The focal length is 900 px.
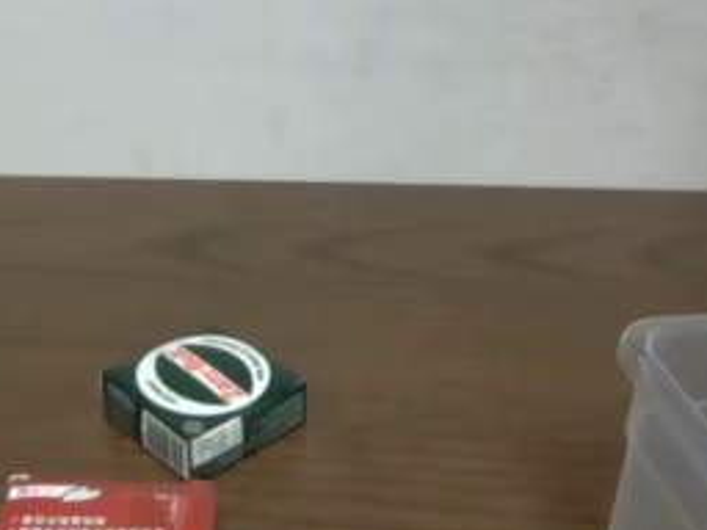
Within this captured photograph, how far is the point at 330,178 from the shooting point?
2.051 ft

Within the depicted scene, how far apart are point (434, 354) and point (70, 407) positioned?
17.6 centimetres

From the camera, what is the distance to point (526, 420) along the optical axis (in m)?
0.41

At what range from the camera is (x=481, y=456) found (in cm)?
38.0

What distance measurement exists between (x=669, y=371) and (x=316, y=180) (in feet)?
1.20

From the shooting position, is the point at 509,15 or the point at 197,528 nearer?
the point at 197,528

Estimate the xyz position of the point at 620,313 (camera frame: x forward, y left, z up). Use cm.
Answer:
(49.8, -14.5, -2.7)

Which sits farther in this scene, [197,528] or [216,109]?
[216,109]

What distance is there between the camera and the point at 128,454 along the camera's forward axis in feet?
1.20

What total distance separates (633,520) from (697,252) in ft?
1.06

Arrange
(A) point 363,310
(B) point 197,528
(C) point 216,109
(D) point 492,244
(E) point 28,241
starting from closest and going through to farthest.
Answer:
1. (B) point 197,528
2. (A) point 363,310
3. (E) point 28,241
4. (D) point 492,244
5. (C) point 216,109

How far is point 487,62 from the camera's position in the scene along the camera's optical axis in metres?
0.60

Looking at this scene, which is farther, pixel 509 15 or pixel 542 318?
pixel 509 15

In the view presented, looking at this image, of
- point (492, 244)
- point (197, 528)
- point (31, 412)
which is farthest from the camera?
point (492, 244)

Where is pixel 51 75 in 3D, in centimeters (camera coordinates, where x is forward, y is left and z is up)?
(57.6, 19.6, 12.1)

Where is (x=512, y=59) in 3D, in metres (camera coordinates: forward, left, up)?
(0.600, -0.102, 0.134)

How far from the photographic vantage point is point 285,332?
456mm

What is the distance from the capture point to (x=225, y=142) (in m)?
0.61

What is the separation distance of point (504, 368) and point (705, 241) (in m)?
0.22

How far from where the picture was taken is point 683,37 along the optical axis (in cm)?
60.3

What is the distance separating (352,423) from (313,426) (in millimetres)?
17

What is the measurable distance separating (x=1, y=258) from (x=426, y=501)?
290 mm

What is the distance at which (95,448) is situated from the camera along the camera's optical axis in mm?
366
